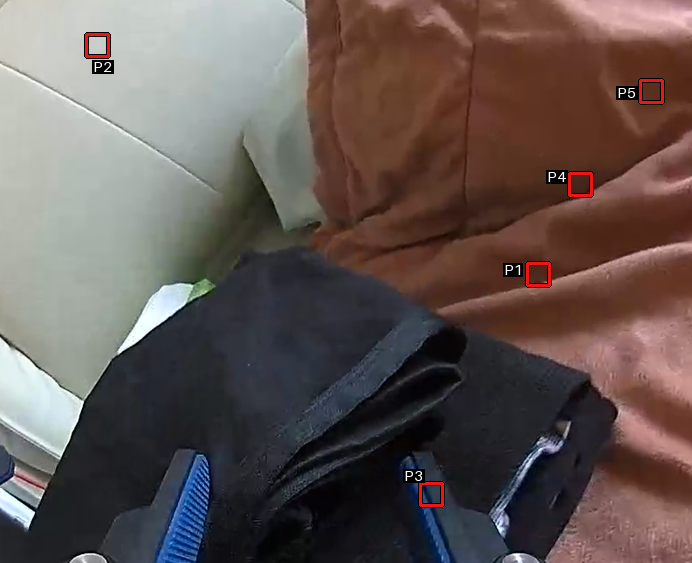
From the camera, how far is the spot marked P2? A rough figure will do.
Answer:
Approximately 45 centimetres
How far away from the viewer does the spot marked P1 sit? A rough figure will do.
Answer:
Approximately 29 centimetres
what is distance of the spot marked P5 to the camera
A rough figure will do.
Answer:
Approximately 24 centimetres
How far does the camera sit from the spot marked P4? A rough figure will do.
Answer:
Approximately 27 centimetres
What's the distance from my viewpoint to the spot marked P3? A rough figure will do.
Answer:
Approximately 10 centimetres
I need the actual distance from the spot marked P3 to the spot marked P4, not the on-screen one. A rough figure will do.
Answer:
Approximately 22 centimetres
